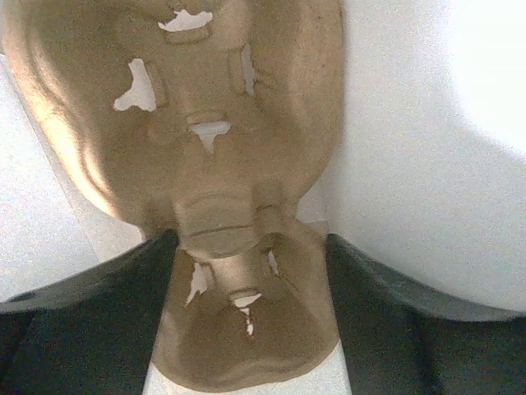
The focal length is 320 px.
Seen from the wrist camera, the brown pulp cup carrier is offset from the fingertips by 0.7cm to the left.
